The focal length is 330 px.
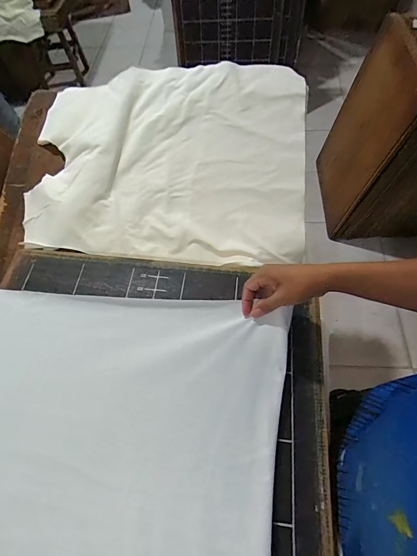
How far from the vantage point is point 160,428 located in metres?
0.488

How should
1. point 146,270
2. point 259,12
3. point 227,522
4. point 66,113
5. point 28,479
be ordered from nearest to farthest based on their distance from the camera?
point 227,522 → point 28,479 → point 146,270 → point 66,113 → point 259,12

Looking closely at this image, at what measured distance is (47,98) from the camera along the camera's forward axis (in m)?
0.956

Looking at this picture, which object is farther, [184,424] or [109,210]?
[109,210]

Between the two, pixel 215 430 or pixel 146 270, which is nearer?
pixel 215 430

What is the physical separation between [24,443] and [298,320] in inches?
18.88

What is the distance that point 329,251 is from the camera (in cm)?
177.6

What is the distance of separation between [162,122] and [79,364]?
0.650 metres

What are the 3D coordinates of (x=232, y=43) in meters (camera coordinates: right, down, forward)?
(0.145, -1.416, 1.997)

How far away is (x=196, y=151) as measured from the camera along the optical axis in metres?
0.857

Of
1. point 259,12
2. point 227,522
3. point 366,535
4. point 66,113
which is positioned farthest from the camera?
point 259,12

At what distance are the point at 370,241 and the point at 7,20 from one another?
2507mm

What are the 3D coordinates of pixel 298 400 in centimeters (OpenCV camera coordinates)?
(13.9, 18.9, 51.1)

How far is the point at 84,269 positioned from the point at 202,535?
1.532ft

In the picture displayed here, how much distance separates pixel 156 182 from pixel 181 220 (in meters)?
0.125

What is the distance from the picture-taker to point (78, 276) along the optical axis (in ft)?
2.075

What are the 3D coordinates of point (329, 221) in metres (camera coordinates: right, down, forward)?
(0.714, -0.333, 1.952)

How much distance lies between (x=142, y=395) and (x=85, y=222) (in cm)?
49.8

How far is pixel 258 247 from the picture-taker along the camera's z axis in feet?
2.577

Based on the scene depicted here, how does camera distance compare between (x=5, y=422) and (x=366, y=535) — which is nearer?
(x=366, y=535)

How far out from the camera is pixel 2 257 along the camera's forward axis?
87.1 cm

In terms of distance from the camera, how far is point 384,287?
0.461 metres

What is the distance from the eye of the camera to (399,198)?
63.07 inches
